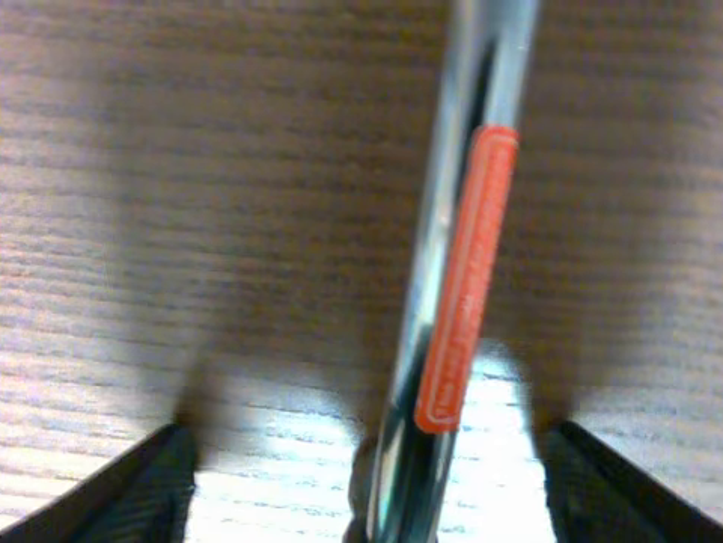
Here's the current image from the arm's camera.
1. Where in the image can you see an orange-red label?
(463,287)
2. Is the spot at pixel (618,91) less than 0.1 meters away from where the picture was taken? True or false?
true
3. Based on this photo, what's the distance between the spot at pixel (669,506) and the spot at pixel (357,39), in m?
0.076 meters
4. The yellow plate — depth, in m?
not in view
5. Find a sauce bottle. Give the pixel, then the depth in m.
no sauce bottle visible
